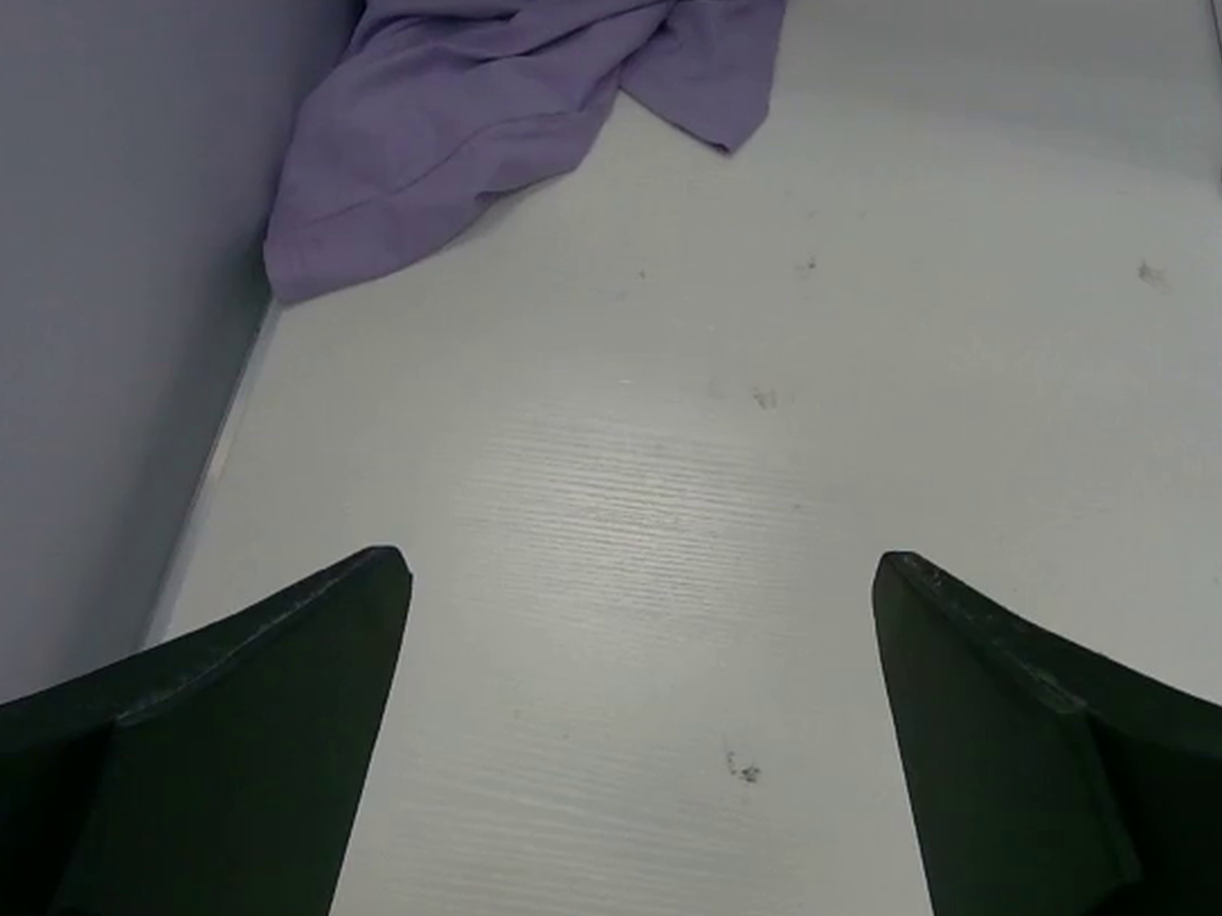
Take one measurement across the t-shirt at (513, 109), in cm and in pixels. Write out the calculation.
Real span ≈ 28.4 cm
Endpoints: (302, 109), (766, 109)
Span in the image = 766 - 302 = 464 px
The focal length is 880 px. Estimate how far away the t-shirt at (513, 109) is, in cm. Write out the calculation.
Distance = focal length · real span / span in the image = 880 · 28.4 / 464 = 53.9 cm
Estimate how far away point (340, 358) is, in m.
0.471
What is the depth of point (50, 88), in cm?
35.0
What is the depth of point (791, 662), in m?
0.411
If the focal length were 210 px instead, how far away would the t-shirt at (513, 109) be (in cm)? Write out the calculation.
Distance = focal length · real span / span in the image = 210 · 28.4 / 464 = 12.9 cm
